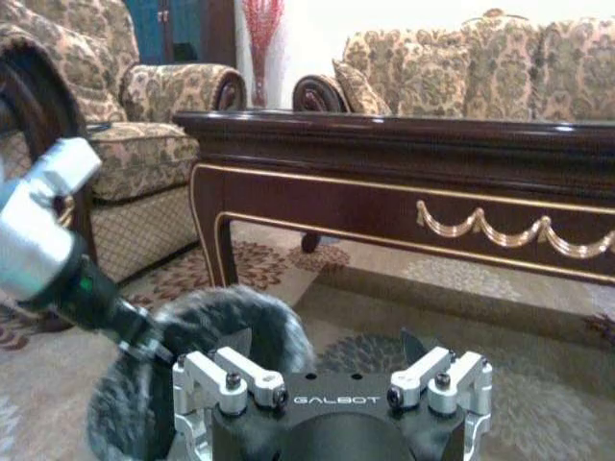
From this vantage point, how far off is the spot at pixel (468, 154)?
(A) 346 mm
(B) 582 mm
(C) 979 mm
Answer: B
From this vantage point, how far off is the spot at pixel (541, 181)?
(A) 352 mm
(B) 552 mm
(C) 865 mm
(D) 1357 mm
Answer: B
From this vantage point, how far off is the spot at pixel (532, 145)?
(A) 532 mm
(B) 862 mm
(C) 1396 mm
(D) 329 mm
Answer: A
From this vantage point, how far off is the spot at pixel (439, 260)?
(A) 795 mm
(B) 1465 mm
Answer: B
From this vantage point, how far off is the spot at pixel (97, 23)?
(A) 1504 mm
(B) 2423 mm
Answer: A
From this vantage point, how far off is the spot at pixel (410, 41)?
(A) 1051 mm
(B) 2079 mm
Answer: B
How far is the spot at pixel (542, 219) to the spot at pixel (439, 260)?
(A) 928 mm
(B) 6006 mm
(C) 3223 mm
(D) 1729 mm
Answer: A
